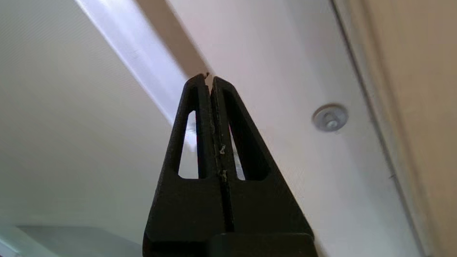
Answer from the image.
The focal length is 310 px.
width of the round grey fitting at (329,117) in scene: 57 mm
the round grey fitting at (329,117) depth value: 503 mm
